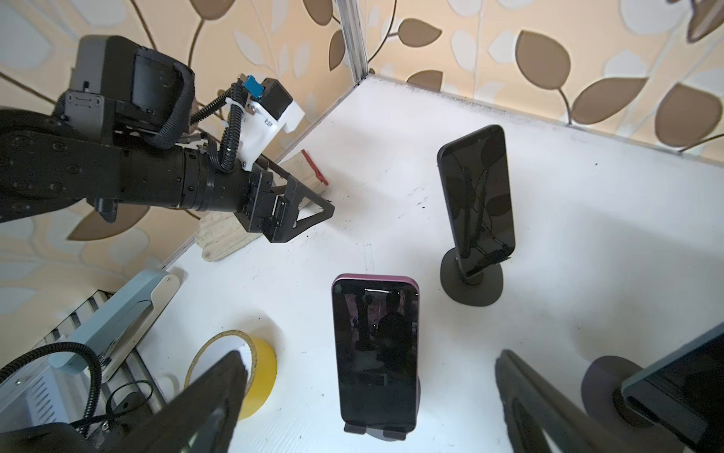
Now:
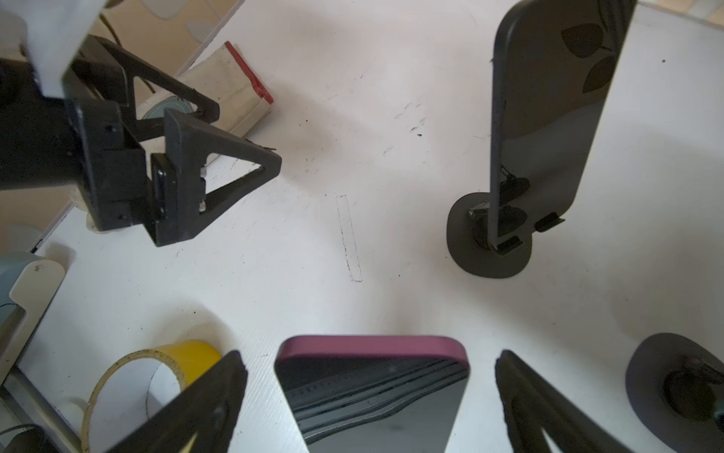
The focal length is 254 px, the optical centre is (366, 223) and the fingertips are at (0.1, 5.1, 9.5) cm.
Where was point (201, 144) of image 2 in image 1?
[302, 191]
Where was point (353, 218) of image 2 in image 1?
[374, 260]
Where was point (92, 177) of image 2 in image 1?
[255, 203]
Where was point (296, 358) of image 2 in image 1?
[343, 279]
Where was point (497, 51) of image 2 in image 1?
[438, 160]
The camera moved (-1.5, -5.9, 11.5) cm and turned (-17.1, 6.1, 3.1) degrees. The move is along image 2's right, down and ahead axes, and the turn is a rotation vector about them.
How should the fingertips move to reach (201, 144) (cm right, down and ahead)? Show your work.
Match in image 1: (302, 191)
Lens distortion: small
Without the rotation = (302, 191) rotated by (17.1, -6.1, -3.1) degrees = (261, 111)
Shift in x = 261 − 201 = 60 px
Pixels from centre = 261 − 366 = -105 px
Depth = (focal length × move right − pixels from centre × move ahead) / shift = (254 × (-1.5) − (-105) × 11.5) / 60 = (-381 − (-1207.5)) / 60 = 826.5 / 60 = 13.8 cm
Right of the camera ≈ -9.0 cm
Down from the camera ≈ -4.0 cm
Offset = (right, down, depth) − fingertips = (-9.0, -4.0, 13.8) − (0.1, 5.1, 9.5) = (-9.1, -9.1, 4.3) cm
If I closed now, would that point be between the fingertips? no
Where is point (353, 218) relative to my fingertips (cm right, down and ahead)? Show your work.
Match in image 1: (374, 260)
Lens distortion: small, but non-square pixels can throw off triangulation
Depth ≈ 26.9 cm
Right of the camera = (x − centre x) × depth / focal length = (353 − 366) × 26.9 / 254 = -1.4 cm
Down from the camera = (y − centre y) × depth / focal length = (218 − 223) × 26.9 / 254 = -0.5 cm
Offset = (right, down, depth) − fingertips = (-1.4, -0.5, 26.9) − (0.1, 5.1, 9.5) = (-1.5, -5.6, 17.4) cm
If I closed now, would that point be between the fingertips? no
